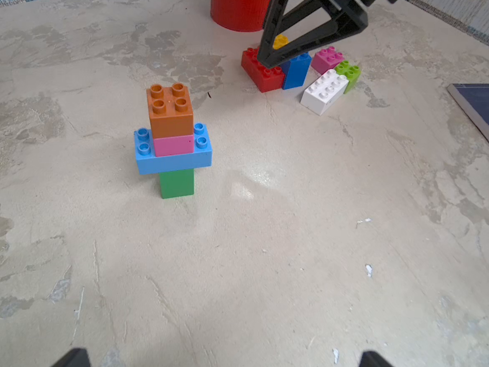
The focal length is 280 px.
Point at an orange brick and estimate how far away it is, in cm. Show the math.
Position in the image: (169, 101)
Edge pixels: (168, 87), (173, 136)
Span in the image = √((173 − 168)² + (136 − 87)²) = 49 px
Actual span ≈ 3.4 cm
Depth = focal length × actual span / span in the image = 280 × 3.4 / 49 = 19.4 cm
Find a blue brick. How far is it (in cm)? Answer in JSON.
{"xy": [152, 164], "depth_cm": 22.5}
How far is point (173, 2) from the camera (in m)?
0.477
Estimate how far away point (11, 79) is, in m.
0.345
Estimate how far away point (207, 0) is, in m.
0.489
